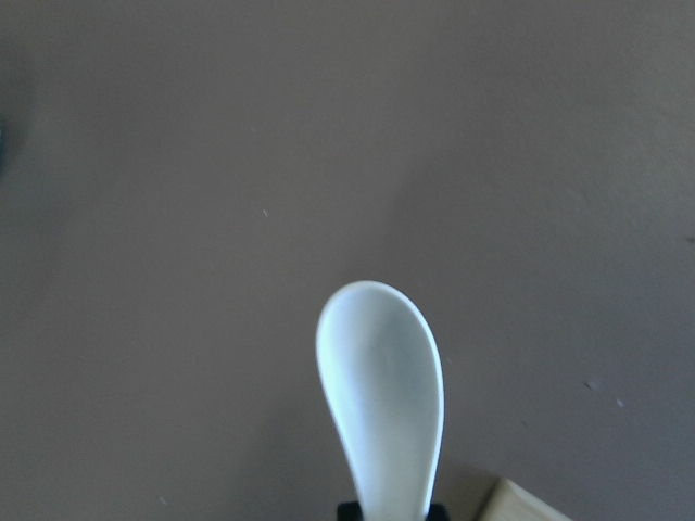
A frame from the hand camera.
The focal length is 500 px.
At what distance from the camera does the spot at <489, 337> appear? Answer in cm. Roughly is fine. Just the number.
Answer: 27
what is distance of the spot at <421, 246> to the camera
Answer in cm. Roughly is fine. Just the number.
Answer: 29
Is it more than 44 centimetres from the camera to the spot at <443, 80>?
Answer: no
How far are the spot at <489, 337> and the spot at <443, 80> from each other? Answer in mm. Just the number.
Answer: 157
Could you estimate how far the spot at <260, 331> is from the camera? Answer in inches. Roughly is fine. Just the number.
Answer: 12
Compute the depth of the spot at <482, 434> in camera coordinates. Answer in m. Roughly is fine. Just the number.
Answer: 0.26
